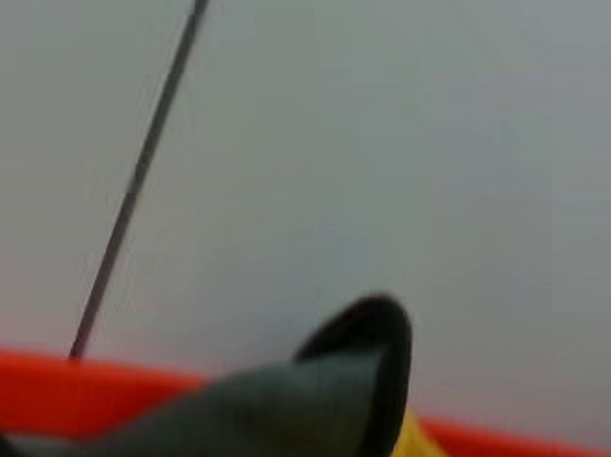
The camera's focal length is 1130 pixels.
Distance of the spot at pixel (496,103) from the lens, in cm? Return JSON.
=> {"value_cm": 39.7}
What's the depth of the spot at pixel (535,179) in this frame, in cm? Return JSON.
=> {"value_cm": 41.9}
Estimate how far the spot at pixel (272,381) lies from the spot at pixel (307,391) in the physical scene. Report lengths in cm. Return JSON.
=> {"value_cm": 1.2}
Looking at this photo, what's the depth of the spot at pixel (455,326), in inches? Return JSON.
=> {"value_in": 16.7}
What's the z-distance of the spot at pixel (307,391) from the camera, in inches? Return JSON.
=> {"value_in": 14.3}
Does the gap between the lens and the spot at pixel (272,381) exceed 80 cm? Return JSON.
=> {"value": false}
